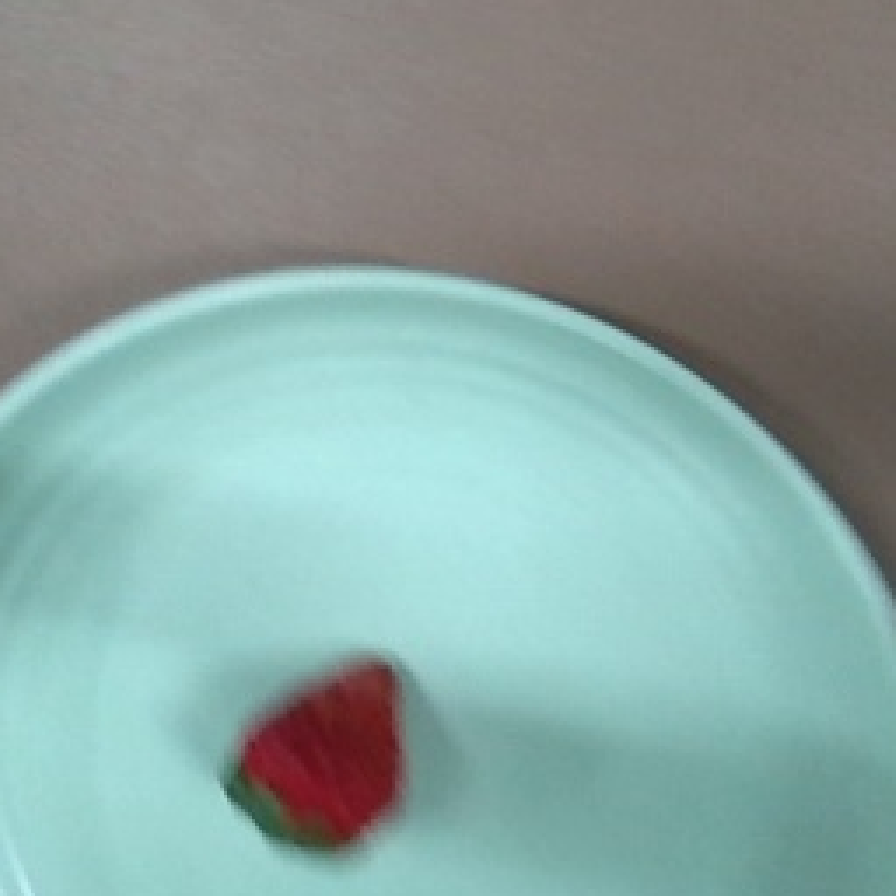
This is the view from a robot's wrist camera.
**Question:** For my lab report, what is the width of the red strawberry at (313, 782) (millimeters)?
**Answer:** 36

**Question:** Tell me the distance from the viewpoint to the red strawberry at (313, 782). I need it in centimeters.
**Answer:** 23.8

